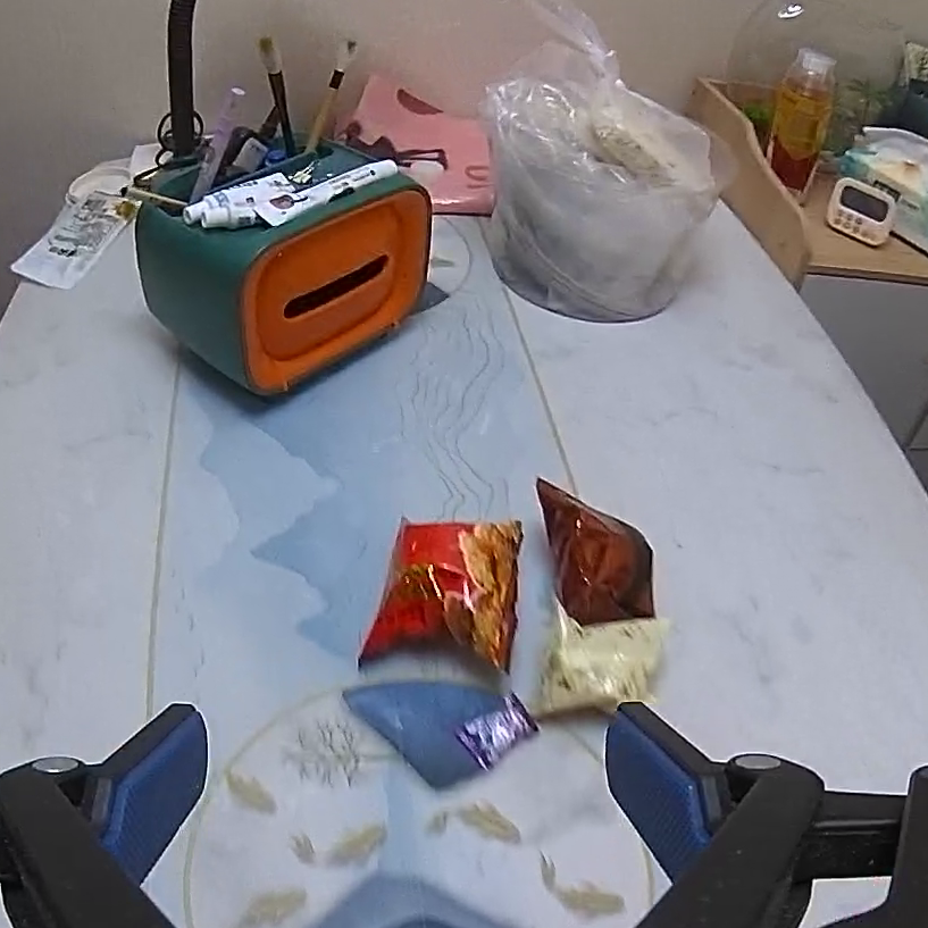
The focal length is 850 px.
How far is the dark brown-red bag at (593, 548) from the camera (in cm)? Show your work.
Real size: about 5.9 cm
Edge pixels: (551, 556), (646, 539)
Size in pixels = sqrt((646 - 551)^2 + (556 - 539)^2) = 97 px
Distance = focal length * real size / size in pixels = 850 * 5.9 / 97 = 51.7 cm
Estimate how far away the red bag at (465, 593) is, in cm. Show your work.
Real size: about 7.8 cm
Edge pixels: (385, 587), (518, 597)
Size in pixels = sqrt((518 - 385)^2 + (597 - 587)^2) = 133 px
Distance = focal length * real size / size in pixels = 850 * 7.8 / 133 = 49.8 cm
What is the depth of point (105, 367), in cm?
66.7
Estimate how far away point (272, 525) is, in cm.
56.9
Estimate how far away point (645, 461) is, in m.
0.628
